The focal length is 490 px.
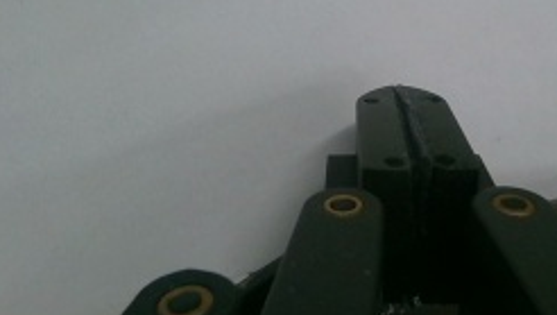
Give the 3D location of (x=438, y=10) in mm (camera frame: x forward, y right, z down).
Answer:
(122, 42, -38)

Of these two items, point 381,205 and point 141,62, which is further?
point 141,62

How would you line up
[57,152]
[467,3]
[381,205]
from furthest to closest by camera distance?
[467,3]
[57,152]
[381,205]

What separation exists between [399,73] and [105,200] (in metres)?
0.070

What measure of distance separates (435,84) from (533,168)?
0.110 feet

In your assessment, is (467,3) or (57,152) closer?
(57,152)

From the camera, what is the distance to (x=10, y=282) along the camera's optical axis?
9.4 cm

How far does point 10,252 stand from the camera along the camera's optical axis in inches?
3.72

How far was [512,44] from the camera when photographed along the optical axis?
4.89 inches

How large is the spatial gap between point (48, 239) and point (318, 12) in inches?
2.86

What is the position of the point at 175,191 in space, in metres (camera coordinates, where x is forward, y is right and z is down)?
(0.101, -0.020, 0.007)

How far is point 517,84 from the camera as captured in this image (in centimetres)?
12.2

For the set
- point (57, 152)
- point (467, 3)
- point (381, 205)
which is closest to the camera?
point (381, 205)

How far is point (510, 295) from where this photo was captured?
0.058 meters

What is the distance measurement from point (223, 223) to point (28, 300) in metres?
0.035

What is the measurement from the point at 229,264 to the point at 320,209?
3.6cm

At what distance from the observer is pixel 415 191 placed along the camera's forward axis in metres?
0.077

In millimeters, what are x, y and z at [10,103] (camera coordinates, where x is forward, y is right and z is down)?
(99, -50, -10)

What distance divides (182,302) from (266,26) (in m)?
0.069

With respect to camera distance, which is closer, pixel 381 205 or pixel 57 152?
pixel 381 205

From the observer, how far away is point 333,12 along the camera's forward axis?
116 mm

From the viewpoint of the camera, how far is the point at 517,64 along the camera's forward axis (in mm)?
123

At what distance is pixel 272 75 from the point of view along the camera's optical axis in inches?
4.32
